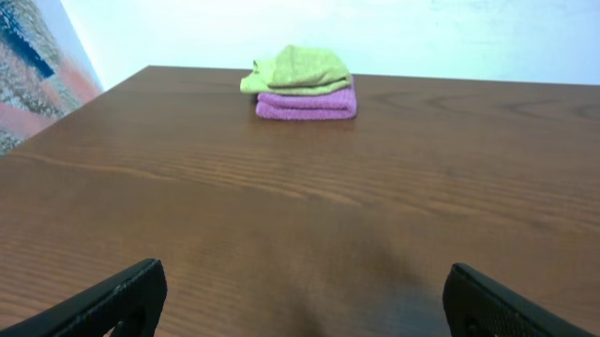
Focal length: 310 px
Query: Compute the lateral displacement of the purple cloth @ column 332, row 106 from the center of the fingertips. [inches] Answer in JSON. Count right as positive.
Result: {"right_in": 1.7}
